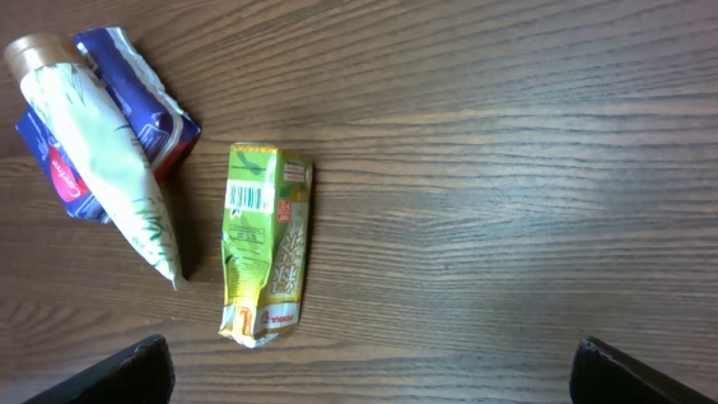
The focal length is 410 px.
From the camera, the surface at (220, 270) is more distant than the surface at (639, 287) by 0.120 m.
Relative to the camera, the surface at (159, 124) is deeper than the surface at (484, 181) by 0.060 m.
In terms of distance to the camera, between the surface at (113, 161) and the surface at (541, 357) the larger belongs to the surface at (113, 161).
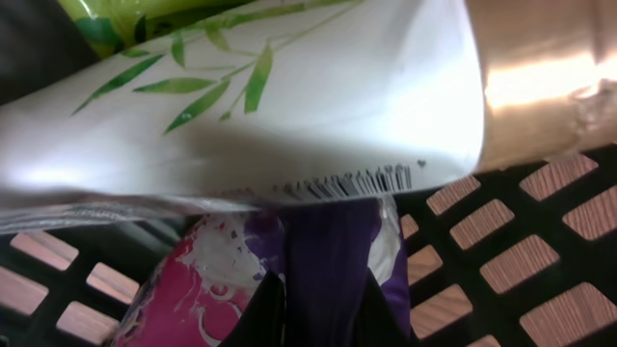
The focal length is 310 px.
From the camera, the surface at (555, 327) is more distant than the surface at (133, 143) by 0.040 m.
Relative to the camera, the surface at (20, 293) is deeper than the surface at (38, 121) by 0.065 m.
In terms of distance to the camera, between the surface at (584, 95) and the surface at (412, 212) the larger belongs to the surface at (412, 212).
